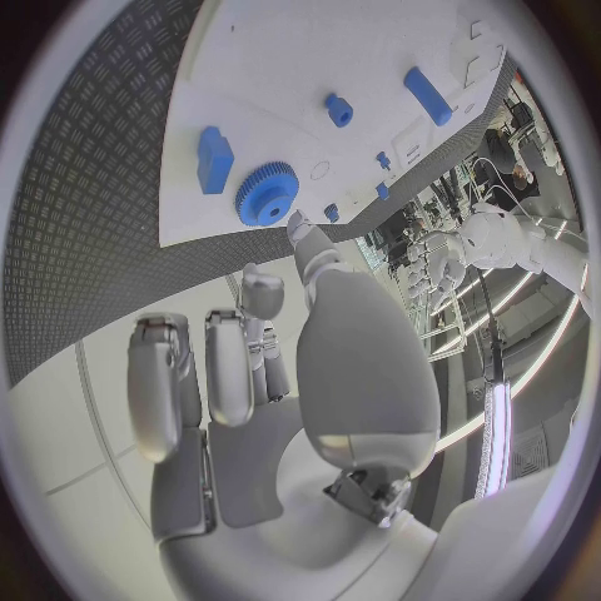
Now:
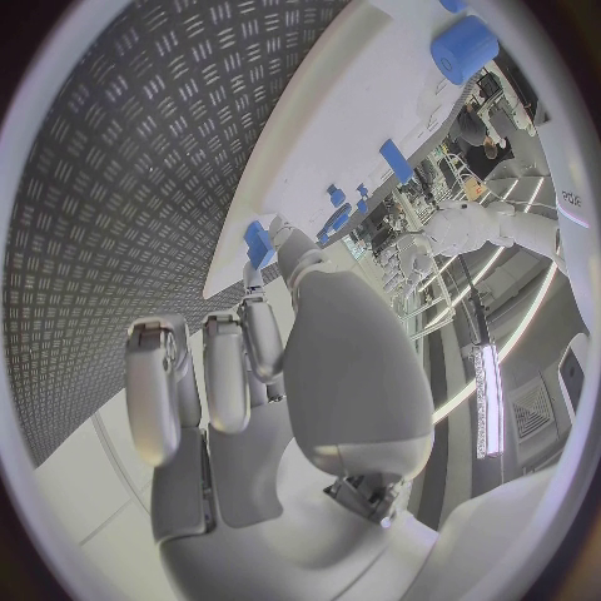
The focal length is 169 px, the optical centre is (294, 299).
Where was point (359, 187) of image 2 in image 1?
[380, 155]
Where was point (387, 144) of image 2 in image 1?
[415, 73]
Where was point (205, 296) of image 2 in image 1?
[167, 239]
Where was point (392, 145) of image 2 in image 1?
[421, 75]
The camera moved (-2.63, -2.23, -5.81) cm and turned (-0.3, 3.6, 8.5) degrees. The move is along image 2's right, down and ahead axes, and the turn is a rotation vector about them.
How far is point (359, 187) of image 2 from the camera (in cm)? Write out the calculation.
Same point in image 1: (380, 155)
Lens distortion: too large to triangulate
Depth by eye ~ 23.9 cm
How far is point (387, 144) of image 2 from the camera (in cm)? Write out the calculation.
Same point in image 1: (415, 73)
Lens distortion: too large to triangulate
Depth by eye ~ 12.0 cm
